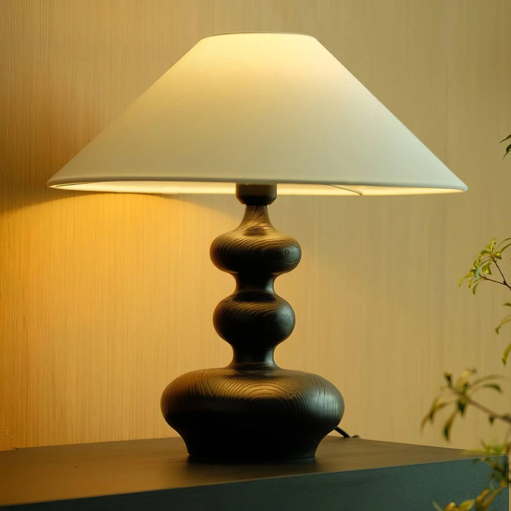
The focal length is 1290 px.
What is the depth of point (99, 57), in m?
1.834
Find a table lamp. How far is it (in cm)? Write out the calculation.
Location: (256, 158)
Edges: (250, 459), (259, 32)
Size in the image = √((259 − 250)² + (459 − 32)²) = 427 px
True size ≈ 50.6 cm
Depth = focal length × true size / size in the image = 1290 × 50.6 / 427 = 152.9 cm
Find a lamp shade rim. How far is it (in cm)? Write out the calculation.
Location: (248, 180)
Edges: (49, 180), (466, 187)
Size in the image = √((466 − 49)² + (187 − 180)²) = 417 px
True size ≈ 47.2 cm
Depth = focal length × true size / size in the image = 1290 × 47.2 / 417 = 146.0 cm
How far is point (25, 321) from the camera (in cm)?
177.4
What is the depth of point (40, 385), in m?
1.790
